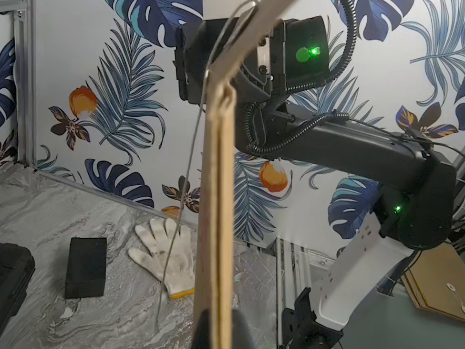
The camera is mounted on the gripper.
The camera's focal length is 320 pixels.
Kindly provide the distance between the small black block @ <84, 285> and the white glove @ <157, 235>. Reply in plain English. The direct distance between the small black block @ <84, 285> and the white glove @ <157, 235> works out to 21.3cm.
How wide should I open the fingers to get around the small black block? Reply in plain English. The small black block is roughly 6.9cm across.
